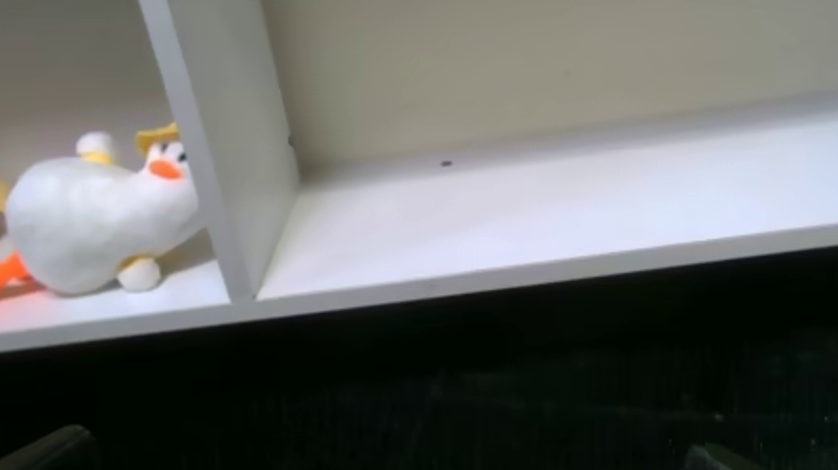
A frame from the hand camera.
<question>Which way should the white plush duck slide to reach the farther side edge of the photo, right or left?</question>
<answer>right</answer>
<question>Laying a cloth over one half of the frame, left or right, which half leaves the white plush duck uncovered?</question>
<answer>right</answer>
